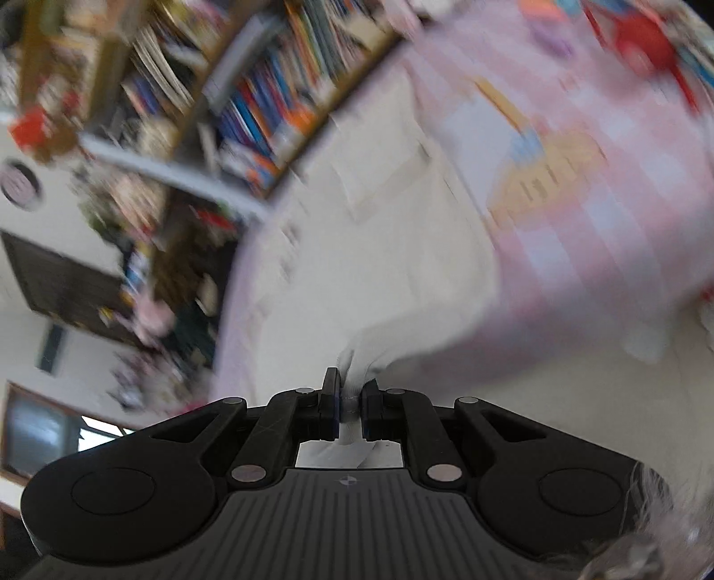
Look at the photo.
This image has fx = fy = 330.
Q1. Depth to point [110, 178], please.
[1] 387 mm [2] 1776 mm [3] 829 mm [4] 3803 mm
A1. [3]

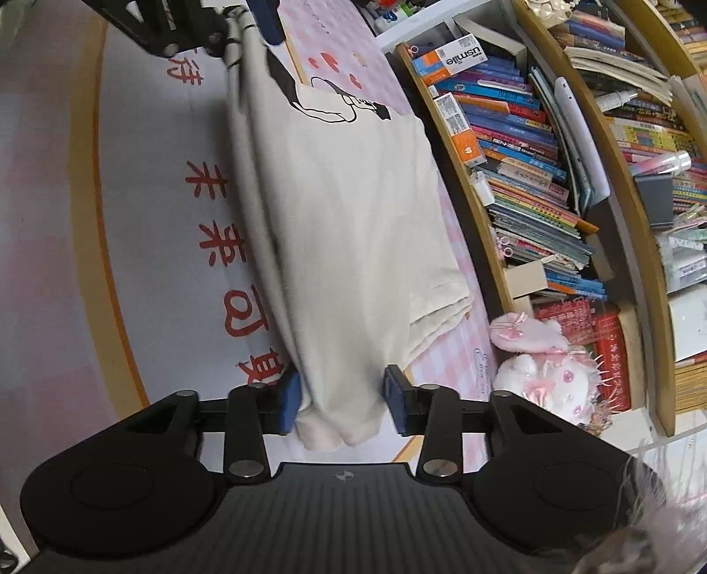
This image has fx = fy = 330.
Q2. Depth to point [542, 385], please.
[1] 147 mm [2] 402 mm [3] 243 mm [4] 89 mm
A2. [2]

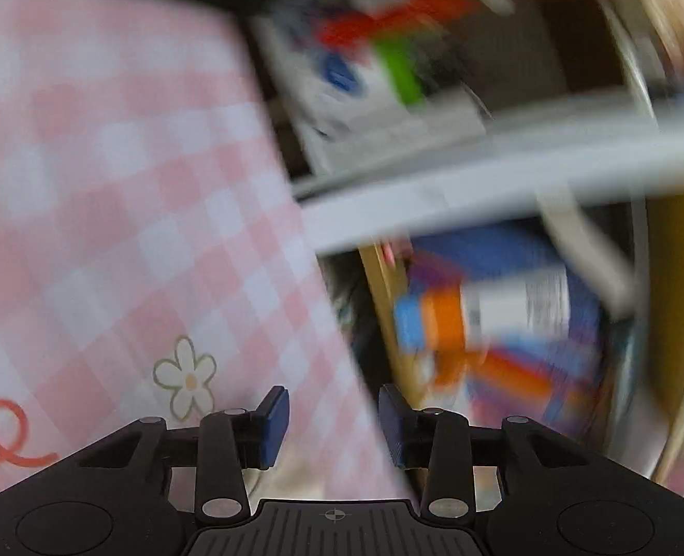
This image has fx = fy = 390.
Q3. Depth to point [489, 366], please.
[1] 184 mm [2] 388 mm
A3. [2]

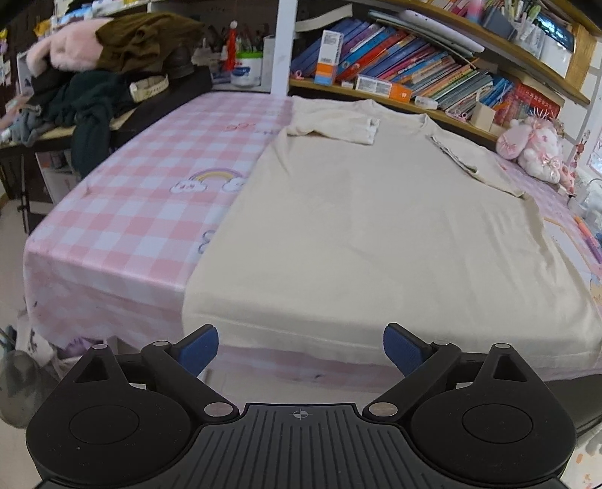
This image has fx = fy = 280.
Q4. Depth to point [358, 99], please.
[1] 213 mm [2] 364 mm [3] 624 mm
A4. [3]

